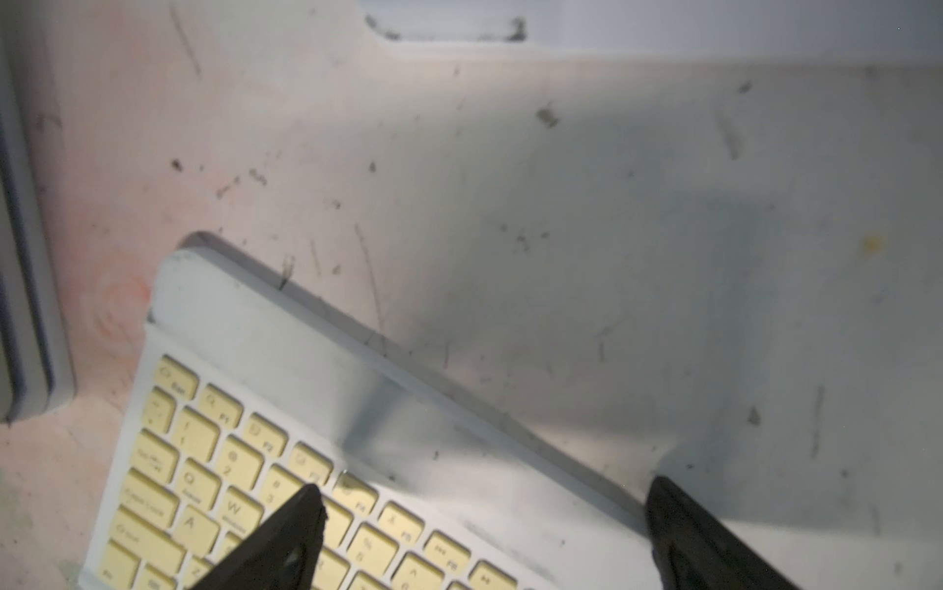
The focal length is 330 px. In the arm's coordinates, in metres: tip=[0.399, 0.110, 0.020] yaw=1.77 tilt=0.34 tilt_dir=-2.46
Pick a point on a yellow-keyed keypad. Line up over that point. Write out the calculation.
Yellow-keyed keypad: pixel (175, 377)
Going straight down, the gripper lands at: (481, 476)
Offset right in the image ~ -0.104 m
Offset up in the image ~ 0.024 m
Image right, in the arm's axes = (cos(yaw), sin(yaw)) = (cos(1.77), sin(1.77)) = (-0.198, 0.980)
Image up, in the arm's axes = (-sin(yaw), cos(yaw)) = (-0.980, -0.198)
Move = offset right * image right + offset up * image up = -0.104 * (-0.198, 0.980) + 0.024 * (-0.980, -0.198) = (-0.003, -0.107) m
New position = tip + move = (0.399, 0.110) + (-0.003, -0.107) = (0.396, 0.003) m
Distance to move = sqrt((-0.003)**2 + (-0.107)**2) = 0.107 m
Lined up to begin with (within 0.02 m)? 0.107 >= 0.02, so no
